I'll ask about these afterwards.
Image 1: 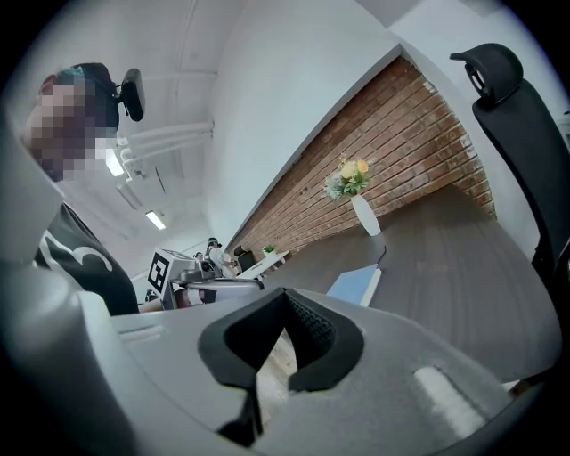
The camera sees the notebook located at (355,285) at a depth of 13.3 inches.
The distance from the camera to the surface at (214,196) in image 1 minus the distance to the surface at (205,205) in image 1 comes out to -37.3 inches.
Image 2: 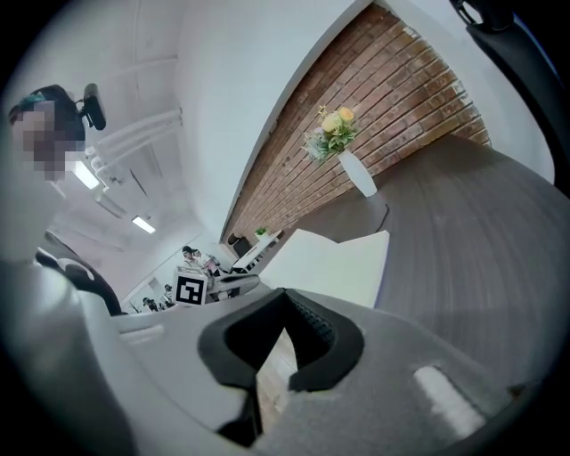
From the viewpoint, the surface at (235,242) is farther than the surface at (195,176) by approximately 25.1 inches.
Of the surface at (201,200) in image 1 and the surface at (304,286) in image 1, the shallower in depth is the surface at (304,286) in image 1.
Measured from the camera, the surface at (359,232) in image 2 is 13.8 inches away.
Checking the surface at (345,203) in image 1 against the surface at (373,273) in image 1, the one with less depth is the surface at (373,273) in image 1.
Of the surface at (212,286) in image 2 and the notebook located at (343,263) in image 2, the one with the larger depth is the notebook located at (343,263) in image 2.
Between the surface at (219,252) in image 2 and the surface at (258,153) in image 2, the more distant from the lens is the surface at (219,252) in image 2.
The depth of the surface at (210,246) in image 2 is 154.9 inches.
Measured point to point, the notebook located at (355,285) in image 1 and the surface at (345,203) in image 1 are 26.6 inches apart.
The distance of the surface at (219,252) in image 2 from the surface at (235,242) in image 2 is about 67.8 inches.
